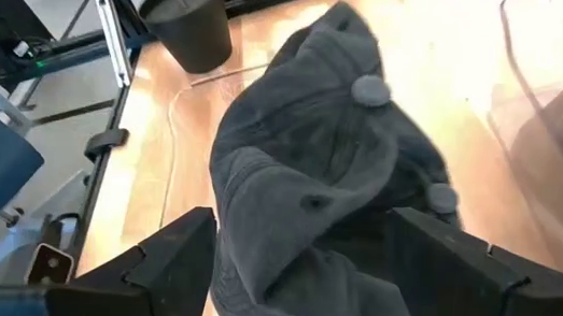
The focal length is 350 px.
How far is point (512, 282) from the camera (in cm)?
6.0
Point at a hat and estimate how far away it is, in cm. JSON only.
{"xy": [323, 153], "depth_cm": 16.5}
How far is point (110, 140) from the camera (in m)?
0.459
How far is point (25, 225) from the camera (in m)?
1.404
